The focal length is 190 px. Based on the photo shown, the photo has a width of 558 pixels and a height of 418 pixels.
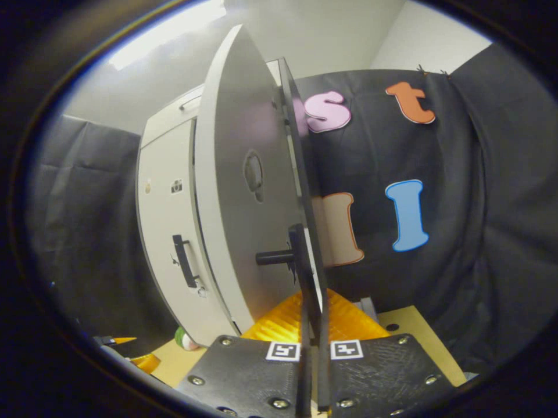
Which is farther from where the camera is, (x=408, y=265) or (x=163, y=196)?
(x=408, y=265)

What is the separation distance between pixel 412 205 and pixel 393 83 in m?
0.59

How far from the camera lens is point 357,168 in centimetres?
58.9

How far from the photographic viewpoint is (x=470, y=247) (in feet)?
1.43

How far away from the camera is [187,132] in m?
0.33

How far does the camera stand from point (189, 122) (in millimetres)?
334

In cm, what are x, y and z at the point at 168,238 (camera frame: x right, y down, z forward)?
(-23.7, 6.7, 33.9)

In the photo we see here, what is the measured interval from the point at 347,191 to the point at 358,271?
0.35 m

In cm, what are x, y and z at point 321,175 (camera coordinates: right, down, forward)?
(14.9, -13.6, 63.7)

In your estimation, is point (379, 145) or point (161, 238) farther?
point (379, 145)

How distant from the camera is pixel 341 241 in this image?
637 millimetres

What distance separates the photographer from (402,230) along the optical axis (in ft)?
1.81

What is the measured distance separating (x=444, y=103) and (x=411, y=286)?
90.1cm

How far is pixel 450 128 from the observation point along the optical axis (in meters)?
0.42

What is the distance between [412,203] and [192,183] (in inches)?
26.21

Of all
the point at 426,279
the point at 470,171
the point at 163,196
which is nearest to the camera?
the point at 163,196

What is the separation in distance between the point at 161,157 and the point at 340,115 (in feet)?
2.01

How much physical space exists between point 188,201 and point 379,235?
0.60m

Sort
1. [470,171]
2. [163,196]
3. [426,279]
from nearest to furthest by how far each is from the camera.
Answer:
[163,196], [470,171], [426,279]

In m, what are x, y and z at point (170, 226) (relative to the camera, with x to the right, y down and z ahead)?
(-0.227, 0.038, 0.336)

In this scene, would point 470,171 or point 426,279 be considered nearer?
point 470,171

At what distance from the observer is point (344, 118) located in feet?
1.92

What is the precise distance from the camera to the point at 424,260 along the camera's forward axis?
0.53 meters
